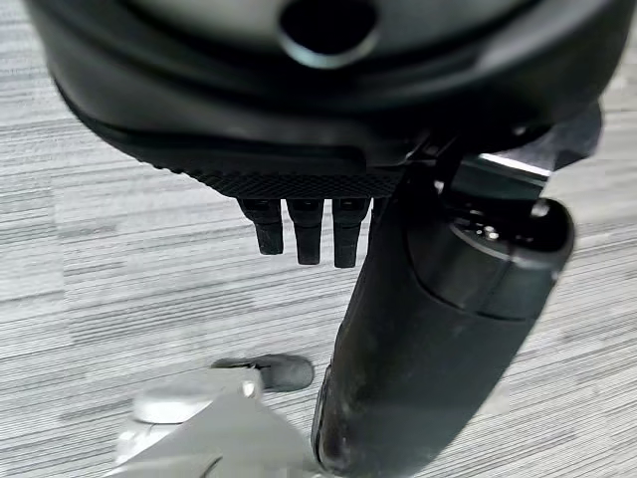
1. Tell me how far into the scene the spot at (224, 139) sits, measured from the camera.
55 mm.
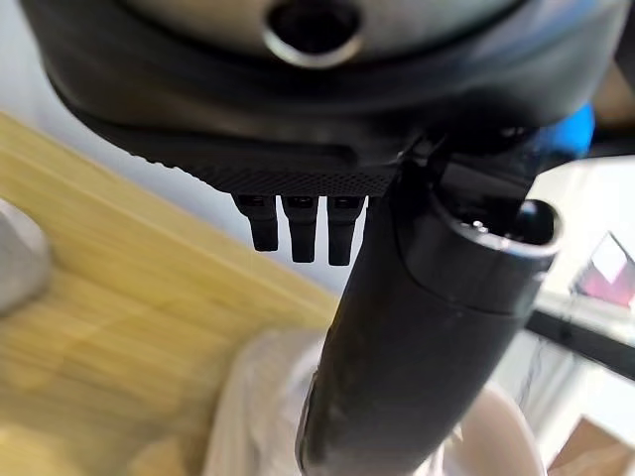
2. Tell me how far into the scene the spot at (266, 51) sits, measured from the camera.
42 mm.
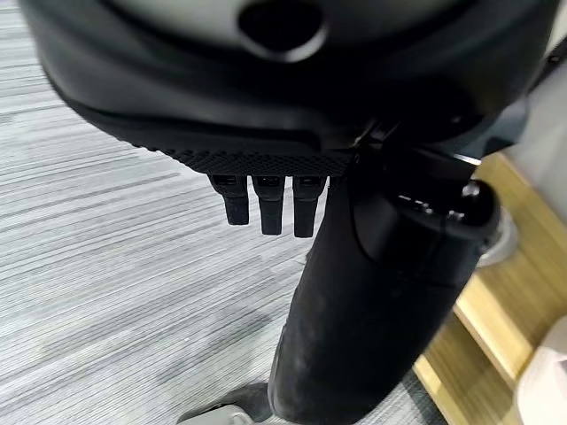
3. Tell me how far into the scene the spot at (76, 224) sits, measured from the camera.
551 mm.
